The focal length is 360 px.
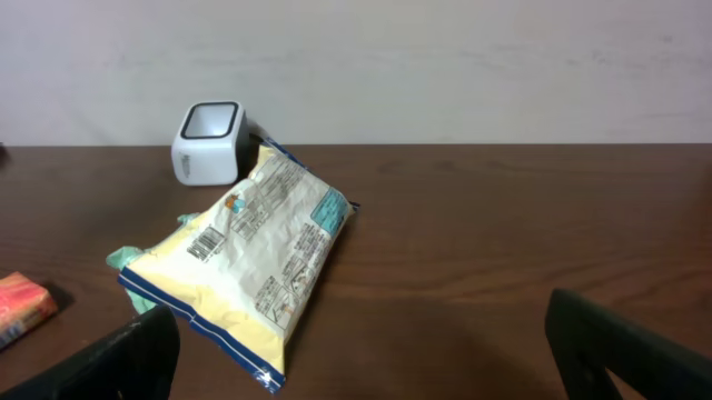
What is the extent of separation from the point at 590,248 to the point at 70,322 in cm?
49.3

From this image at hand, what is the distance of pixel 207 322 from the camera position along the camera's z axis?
9.69 inches

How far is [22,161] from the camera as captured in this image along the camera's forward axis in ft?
1.97

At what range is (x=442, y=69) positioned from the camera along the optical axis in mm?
540

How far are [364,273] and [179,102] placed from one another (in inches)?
17.85

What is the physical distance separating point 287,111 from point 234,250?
37.2 centimetres

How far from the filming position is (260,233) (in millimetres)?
290

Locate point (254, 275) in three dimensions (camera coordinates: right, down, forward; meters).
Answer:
(-0.073, 0.056, 0.266)

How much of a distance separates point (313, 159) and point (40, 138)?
0.52 metres

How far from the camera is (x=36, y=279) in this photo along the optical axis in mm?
355

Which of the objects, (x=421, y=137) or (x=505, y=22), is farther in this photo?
(x=421, y=137)

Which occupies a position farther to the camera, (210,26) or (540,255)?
(210,26)

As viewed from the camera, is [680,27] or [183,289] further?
[680,27]

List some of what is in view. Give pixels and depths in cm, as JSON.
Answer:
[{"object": "snack bag", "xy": [250, 261], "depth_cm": 27.1}]

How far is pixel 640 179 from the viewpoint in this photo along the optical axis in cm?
48.2

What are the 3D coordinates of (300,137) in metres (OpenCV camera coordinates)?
(-0.088, -0.104, 0.614)

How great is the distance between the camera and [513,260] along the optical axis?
35.5 cm

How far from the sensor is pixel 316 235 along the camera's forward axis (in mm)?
333
